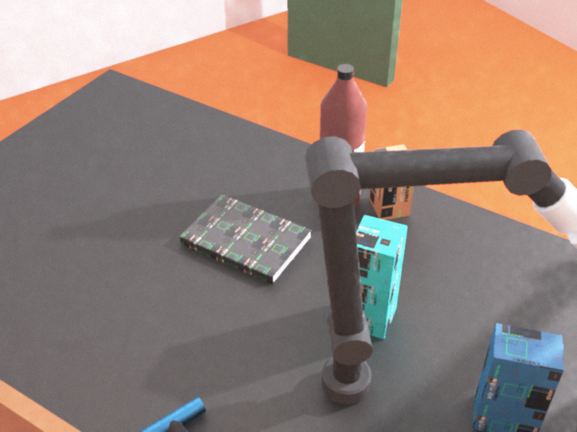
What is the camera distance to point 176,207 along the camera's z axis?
5.069 feet

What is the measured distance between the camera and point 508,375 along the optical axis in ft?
3.460

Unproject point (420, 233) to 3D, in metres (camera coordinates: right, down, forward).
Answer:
(0.261, 0.035, 1.482)

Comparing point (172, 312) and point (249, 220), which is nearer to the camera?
point (172, 312)

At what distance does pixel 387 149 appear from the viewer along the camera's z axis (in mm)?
1469

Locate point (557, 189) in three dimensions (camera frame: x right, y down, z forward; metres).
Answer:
(0.353, -0.035, 0.982)

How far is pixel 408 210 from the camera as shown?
1.509 metres

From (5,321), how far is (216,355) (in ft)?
1.270

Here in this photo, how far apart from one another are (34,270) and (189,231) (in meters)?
0.300

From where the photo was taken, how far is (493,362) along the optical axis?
3.425 ft

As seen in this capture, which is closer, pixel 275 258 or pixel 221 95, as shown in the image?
pixel 275 258

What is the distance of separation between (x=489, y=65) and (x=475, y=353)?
2.670 meters

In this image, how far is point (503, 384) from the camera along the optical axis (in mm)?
1071

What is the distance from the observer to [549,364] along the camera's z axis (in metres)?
1.027

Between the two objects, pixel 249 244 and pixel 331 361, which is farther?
pixel 249 244

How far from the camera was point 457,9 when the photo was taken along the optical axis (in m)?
4.099

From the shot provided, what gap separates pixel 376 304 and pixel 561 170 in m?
2.097
